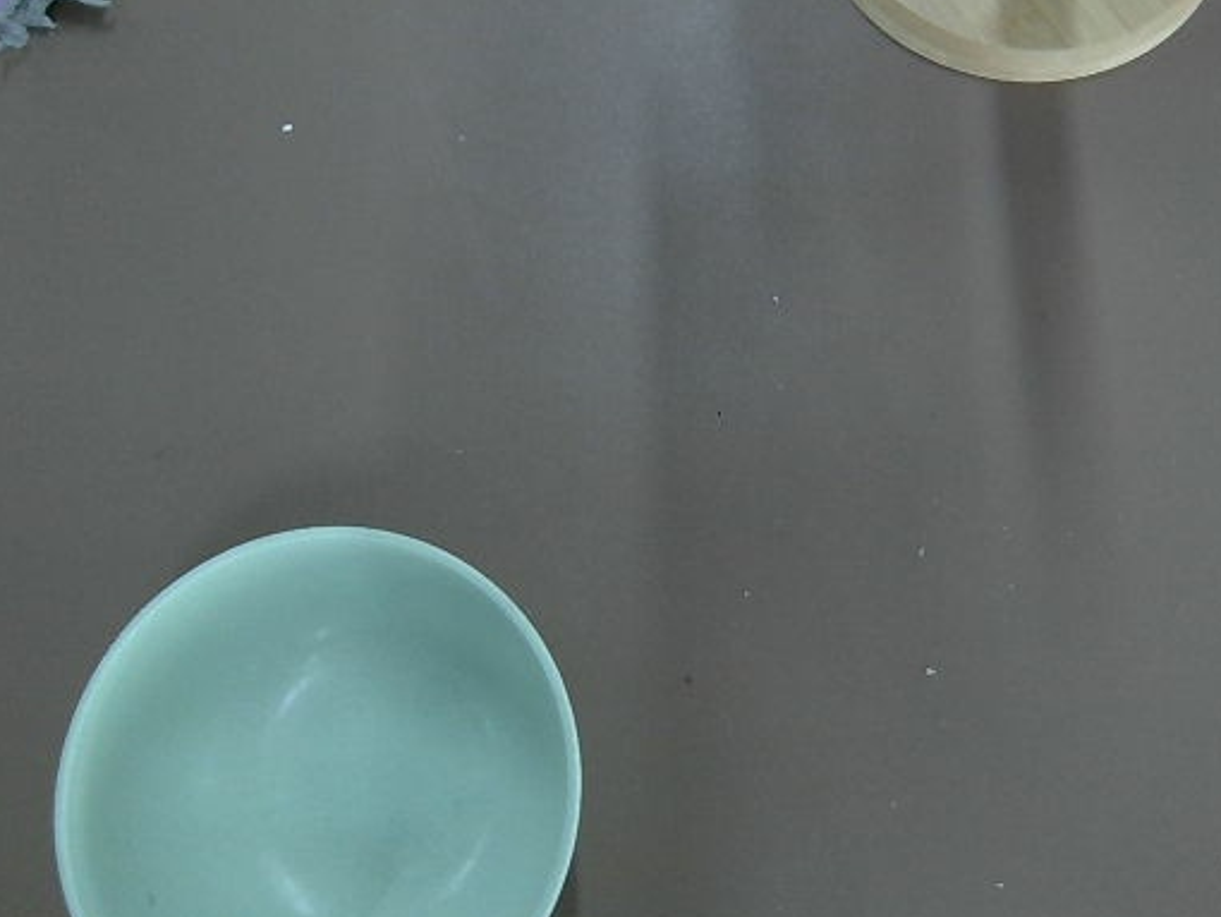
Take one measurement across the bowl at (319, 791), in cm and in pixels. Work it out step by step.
True size: about 13.5 cm
Edge pixels: (58, 775), (580, 775)
Apparent size = 580 - 58 = 522 px
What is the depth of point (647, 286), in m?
0.375
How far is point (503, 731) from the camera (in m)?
0.327
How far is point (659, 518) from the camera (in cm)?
35.6
